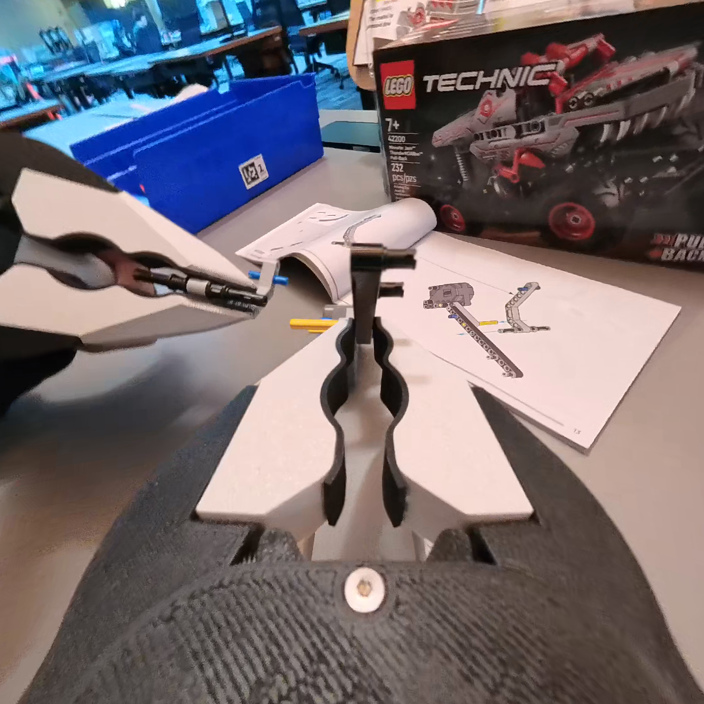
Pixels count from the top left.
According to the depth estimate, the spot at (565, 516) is 6.2 centimeters from the camera.
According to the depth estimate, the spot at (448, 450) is 7.5 centimeters from the camera.
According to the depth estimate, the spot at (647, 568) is 13.1 centimeters from the camera.
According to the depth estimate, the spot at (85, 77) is 411.2 centimeters from the camera.
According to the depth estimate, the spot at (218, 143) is 41.9 centimeters from the camera.
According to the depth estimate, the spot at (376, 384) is 22.3 centimeters from the camera.
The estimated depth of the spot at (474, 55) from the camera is 22.1 centimeters.
